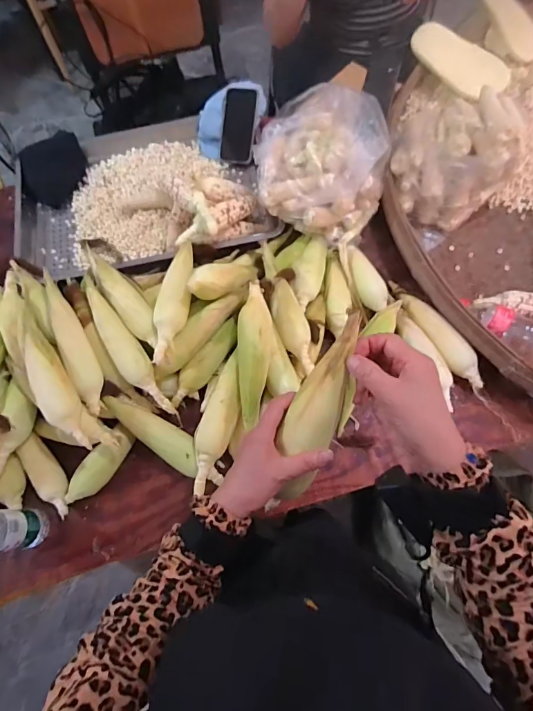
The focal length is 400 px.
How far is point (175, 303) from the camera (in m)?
0.685
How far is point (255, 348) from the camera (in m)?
0.660
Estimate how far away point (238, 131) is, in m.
0.954
